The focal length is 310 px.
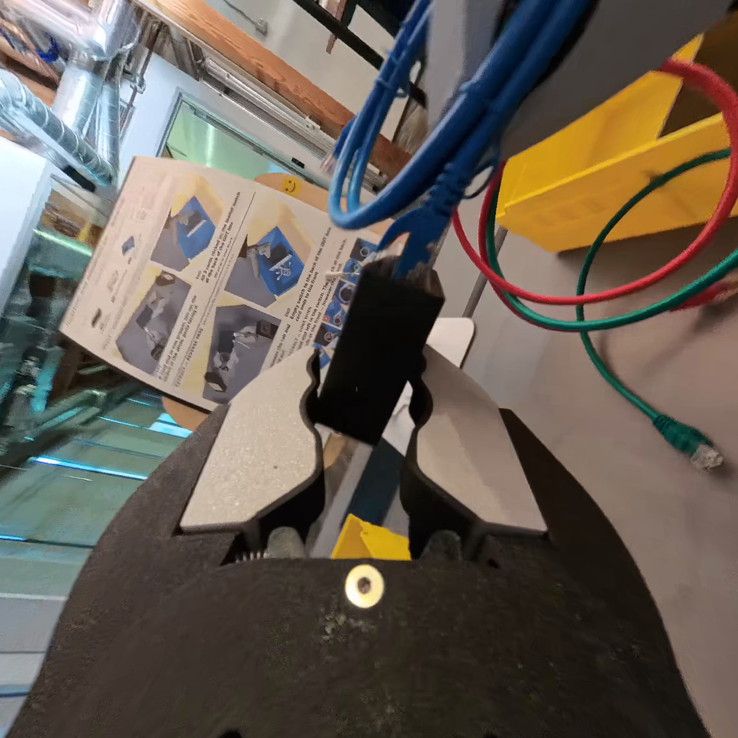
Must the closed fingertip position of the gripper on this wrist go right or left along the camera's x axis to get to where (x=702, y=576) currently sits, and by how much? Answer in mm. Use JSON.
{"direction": "right", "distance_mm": 199}

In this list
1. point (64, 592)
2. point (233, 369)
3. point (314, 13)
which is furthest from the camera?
point (64, 592)

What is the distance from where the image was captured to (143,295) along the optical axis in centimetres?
39.9

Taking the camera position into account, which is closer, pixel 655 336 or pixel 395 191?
pixel 395 191

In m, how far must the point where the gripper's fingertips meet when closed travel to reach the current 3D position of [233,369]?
0.29

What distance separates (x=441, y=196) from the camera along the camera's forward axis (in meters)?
0.08

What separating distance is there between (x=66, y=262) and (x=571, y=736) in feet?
15.12

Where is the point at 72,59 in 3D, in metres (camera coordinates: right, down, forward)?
(-2.235, -2.328, 2.331)

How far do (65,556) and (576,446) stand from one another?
4584 mm

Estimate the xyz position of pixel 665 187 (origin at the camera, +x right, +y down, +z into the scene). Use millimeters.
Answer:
(211, -129, 220)

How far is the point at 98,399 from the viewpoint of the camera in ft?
16.39

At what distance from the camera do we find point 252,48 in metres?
2.22

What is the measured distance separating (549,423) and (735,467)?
121mm

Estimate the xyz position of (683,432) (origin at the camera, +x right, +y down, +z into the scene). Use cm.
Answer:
(20.7, 4.2, 20.4)

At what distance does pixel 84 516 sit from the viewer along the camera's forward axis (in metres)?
3.63

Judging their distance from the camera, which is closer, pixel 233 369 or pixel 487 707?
pixel 487 707

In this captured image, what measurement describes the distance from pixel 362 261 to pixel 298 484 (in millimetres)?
353

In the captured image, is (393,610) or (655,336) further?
(655,336)

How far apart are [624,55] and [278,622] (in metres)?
0.13

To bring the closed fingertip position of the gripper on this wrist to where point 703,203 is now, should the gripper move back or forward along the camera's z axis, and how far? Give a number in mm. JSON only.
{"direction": "forward", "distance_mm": 81}

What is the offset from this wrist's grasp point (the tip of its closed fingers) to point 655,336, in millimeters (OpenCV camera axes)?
(231, -18, 104)

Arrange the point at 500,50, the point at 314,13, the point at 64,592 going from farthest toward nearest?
the point at 64,592, the point at 314,13, the point at 500,50

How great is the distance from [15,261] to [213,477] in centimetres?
303.6

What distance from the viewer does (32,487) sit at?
3712 mm

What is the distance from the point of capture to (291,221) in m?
0.38

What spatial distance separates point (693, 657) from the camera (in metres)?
0.18

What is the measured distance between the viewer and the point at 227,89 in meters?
3.75
